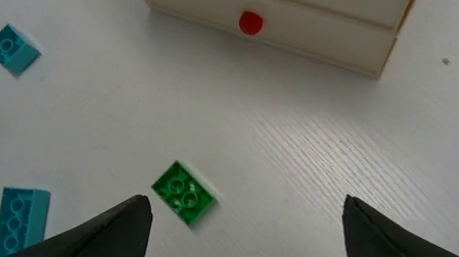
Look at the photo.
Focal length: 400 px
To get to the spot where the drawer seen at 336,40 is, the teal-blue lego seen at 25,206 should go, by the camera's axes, 26.5 cm right, 13.3 cm up and 3.8 cm back.
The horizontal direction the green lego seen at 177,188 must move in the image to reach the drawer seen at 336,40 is right.
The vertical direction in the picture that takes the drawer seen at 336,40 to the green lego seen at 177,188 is down.
